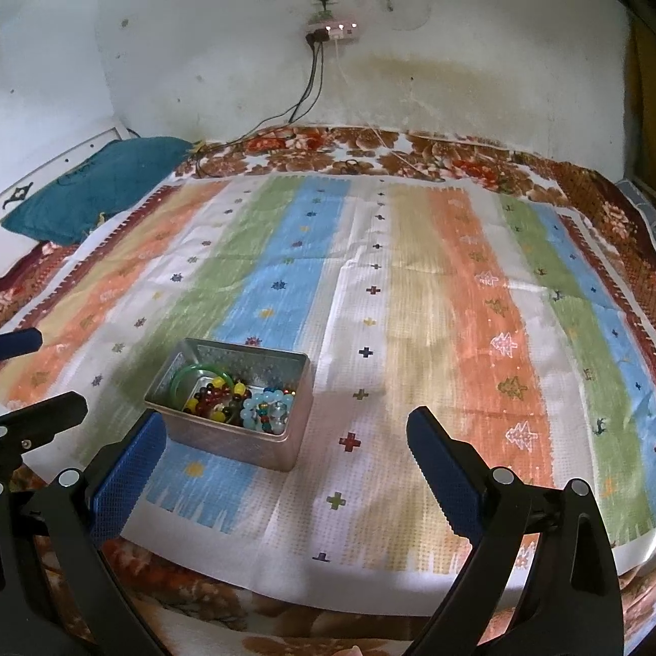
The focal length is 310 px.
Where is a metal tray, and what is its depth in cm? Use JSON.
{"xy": [265, 367], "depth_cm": 31.3}
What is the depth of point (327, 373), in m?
0.343
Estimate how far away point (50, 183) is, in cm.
74.5
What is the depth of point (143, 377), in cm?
35.6
